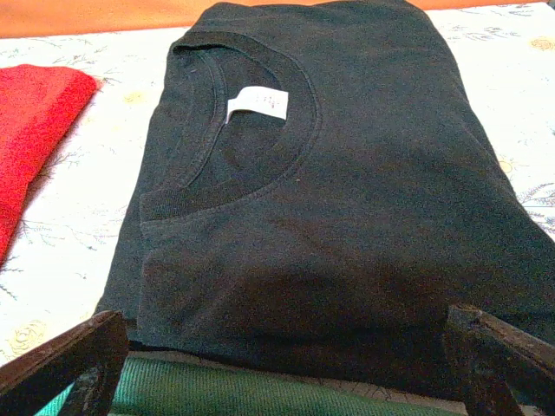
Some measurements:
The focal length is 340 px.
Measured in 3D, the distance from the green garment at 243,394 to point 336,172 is 13 centimeters.
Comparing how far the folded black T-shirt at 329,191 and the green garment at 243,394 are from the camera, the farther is the folded black T-shirt.
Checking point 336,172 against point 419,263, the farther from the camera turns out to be point 336,172.
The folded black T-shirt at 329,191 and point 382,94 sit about 10 centimeters from each other.
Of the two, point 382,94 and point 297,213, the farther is point 382,94.
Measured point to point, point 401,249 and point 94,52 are 35 centimeters apart.
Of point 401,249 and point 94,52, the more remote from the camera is point 94,52.
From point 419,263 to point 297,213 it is 7 centimeters.
